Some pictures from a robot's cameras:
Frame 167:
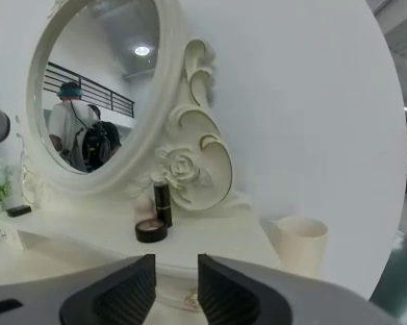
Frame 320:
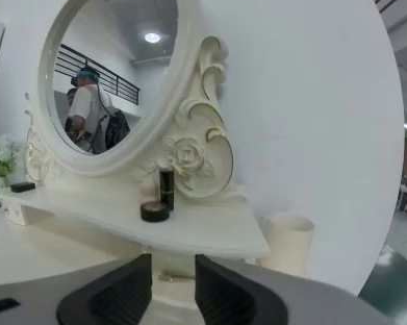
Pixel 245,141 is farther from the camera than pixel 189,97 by 6 centimetres.
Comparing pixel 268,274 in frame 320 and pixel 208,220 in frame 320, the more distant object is pixel 208,220 in frame 320.
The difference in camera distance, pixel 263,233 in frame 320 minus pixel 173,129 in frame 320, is -5 centimetres.
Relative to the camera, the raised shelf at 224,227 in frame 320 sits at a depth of 22 centimetres.
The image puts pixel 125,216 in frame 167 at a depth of 28 centimetres.
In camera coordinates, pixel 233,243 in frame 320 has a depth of 18 centimetres.
